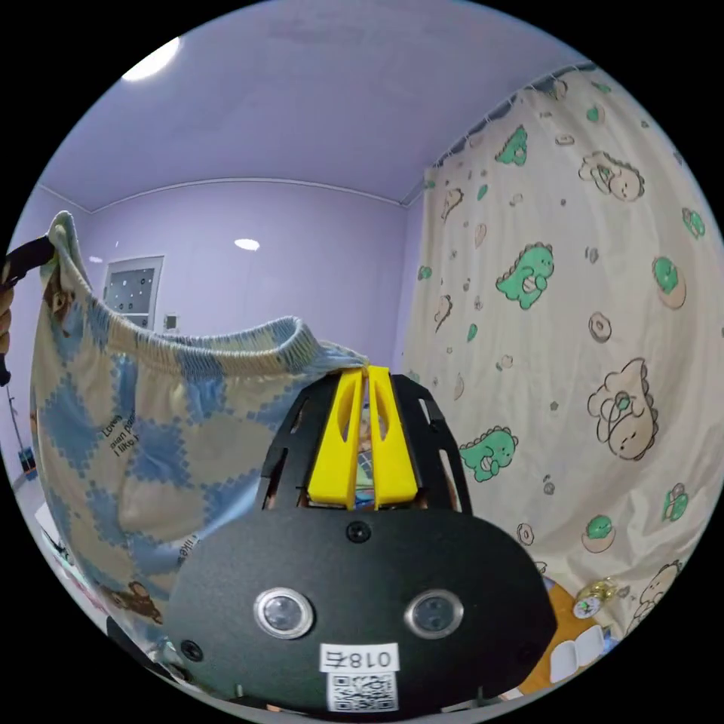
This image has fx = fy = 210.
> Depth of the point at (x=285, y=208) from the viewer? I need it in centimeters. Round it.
The camera is 140 cm from the point at (x=285, y=208).
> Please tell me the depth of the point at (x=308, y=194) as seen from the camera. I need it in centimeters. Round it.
142 cm.
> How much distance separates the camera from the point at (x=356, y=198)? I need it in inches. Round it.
Estimated at 60 in.
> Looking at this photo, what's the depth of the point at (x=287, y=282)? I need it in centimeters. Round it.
Its depth is about 154 cm.
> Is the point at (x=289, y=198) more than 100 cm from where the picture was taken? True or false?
True
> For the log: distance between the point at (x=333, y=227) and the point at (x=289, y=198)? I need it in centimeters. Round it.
I get 48 cm.
